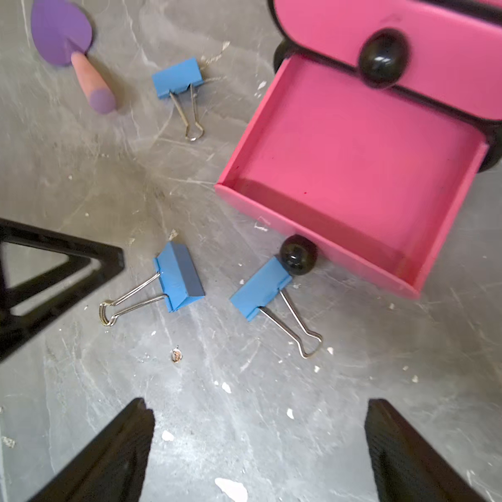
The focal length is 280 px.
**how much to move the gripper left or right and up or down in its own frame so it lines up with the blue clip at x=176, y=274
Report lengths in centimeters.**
left: 6.9 cm, then down: 3.9 cm

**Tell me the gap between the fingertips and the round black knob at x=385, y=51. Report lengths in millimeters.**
192 mm

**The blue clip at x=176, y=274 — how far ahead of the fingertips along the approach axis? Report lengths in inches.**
5.9 in

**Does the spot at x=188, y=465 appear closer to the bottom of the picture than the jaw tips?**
yes

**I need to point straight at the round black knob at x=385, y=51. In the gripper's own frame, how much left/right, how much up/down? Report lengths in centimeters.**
right: 7.6 cm, then up: 11.2 cm

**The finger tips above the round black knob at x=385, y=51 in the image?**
no

